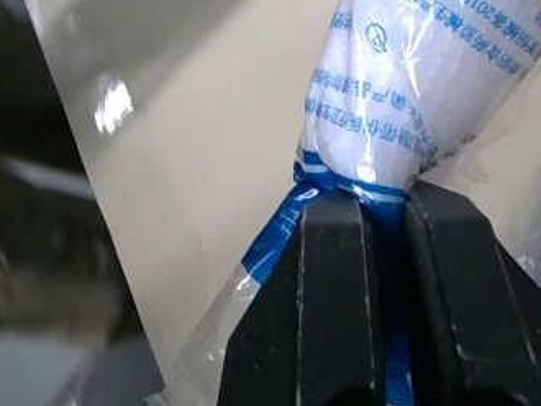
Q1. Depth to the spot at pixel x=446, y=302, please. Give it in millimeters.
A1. around 65 millimeters

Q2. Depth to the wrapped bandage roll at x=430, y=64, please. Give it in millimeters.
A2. around 86 millimeters

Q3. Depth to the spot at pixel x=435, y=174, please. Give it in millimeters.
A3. around 98 millimeters

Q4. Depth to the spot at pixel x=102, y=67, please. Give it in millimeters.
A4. around 284 millimeters

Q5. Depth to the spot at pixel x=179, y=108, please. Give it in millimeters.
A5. around 246 millimeters

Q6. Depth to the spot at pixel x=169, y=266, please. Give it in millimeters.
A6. around 221 millimeters

